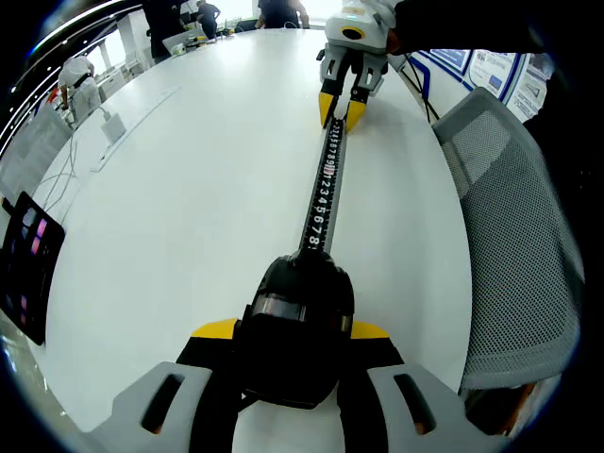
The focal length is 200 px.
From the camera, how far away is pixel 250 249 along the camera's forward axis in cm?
17.2

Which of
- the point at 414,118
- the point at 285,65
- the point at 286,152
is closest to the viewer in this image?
the point at 286,152

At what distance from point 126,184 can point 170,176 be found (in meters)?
0.085

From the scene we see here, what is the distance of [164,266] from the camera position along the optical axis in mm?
158

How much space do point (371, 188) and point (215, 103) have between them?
1.013 ft

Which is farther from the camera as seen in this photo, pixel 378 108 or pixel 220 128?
pixel 378 108

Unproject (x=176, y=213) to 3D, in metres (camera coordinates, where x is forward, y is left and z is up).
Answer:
(0.185, 0.128, 0.017)

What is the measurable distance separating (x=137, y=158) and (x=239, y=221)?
0.231 m

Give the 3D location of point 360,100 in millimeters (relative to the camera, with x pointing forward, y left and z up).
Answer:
(212, -84, 169)

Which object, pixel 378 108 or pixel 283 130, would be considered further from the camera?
pixel 378 108

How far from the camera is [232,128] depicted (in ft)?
0.821

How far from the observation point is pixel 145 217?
181 mm

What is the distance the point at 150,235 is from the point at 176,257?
1.83 inches

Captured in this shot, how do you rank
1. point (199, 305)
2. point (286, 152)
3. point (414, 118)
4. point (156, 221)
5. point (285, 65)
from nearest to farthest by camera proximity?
point (199, 305), point (156, 221), point (286, 152), point (414, 118), point (285, 65)

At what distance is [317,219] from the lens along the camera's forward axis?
0.591 ft

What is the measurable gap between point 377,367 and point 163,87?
71.0 cm

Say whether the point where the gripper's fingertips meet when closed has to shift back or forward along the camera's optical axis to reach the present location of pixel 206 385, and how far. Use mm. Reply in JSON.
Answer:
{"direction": "back", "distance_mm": 67}

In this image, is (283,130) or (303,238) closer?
(303,238)

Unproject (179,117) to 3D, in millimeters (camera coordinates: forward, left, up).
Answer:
(275, 211, 203)

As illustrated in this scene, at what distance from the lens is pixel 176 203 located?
7.50 inches

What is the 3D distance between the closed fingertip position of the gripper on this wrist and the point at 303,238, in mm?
77

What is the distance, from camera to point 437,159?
9.79 inches

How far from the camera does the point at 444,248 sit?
0.595 ft

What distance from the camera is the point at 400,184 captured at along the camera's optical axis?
21.6 cm

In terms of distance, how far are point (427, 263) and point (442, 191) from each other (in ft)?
0.391

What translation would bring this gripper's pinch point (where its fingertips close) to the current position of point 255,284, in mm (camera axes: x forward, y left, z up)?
(43, 37, 13)

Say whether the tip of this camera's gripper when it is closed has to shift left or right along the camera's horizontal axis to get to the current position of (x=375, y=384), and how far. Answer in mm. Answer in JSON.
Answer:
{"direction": "right", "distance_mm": 24}
